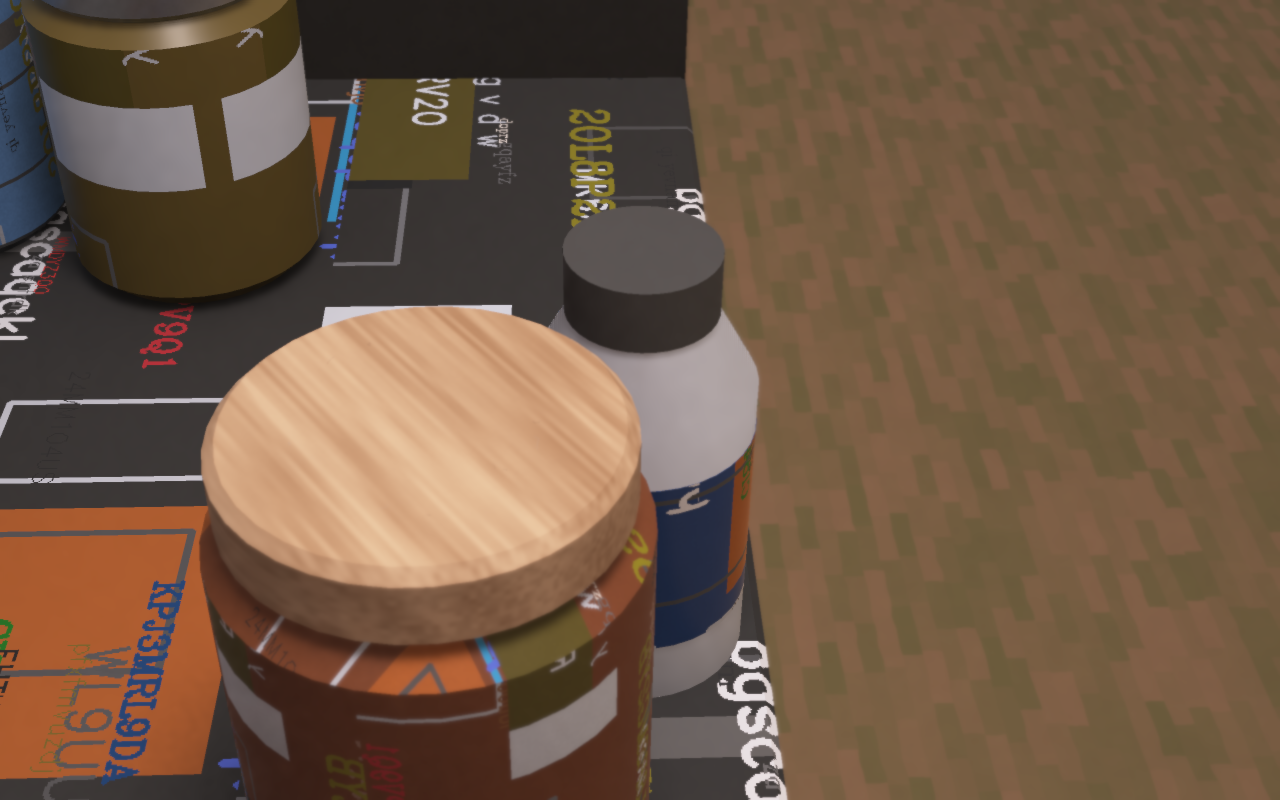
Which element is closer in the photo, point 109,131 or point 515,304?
point 109,131

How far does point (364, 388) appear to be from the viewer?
0.835 feet

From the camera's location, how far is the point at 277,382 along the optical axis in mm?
255

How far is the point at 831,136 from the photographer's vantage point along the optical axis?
2100 mm

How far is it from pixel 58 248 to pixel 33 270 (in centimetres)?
1.2

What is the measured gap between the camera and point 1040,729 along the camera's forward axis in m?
1.340

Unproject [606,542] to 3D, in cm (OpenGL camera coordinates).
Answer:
(-0.5, -2.0, -23.9)

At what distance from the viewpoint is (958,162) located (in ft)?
6.737

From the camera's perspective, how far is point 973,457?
1.607 meters

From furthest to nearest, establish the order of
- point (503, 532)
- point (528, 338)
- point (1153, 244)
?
point (1153, 244) → point (528, 338) → point (503, 532)

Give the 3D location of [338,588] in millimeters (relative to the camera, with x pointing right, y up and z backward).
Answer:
(-41, -25, -225)

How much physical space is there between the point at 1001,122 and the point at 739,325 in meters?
0.580

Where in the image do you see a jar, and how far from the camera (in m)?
(432, 565), 0.224 m

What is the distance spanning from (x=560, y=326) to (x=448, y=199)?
20.1 cm

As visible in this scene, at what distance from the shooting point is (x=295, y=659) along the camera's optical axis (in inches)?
9.28

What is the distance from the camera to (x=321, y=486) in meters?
0.236

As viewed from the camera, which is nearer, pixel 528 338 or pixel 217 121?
pixel 528 338
